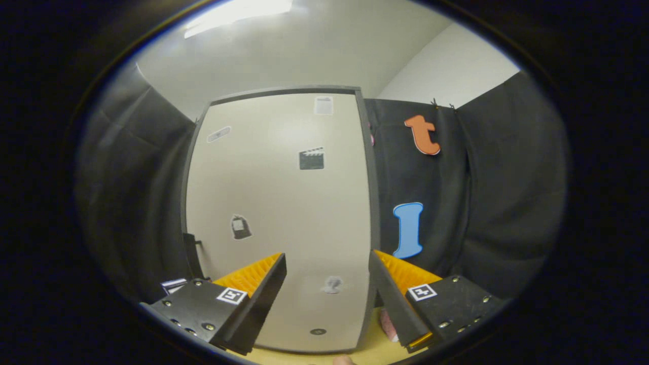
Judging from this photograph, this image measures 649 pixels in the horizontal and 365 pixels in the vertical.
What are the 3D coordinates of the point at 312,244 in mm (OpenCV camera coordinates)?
(-27, 109, 271)

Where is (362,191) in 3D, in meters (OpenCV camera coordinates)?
(0.061, 0.005, 0.295)

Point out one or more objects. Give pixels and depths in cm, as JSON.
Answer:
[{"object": "shoe cabinet door", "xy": [284, 203], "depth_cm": 27.8}]

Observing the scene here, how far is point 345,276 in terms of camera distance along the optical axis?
10.46 inches

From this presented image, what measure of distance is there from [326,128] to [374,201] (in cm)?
18.5

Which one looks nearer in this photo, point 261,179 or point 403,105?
point 261,179

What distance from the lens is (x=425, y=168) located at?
2.450 feet

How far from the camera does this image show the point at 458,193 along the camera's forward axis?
2.335ft

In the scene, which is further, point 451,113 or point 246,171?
point 451,113

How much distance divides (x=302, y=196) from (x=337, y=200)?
0.200ft

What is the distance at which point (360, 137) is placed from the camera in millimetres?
311

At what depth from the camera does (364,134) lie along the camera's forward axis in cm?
31.3

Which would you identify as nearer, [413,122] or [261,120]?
[261,120]

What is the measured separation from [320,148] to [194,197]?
287 millimetres

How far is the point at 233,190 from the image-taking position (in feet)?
0.896

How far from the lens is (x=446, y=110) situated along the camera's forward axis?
790 millimetres

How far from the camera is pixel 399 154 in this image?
0.753m

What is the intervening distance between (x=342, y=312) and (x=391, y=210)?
22.26 inches
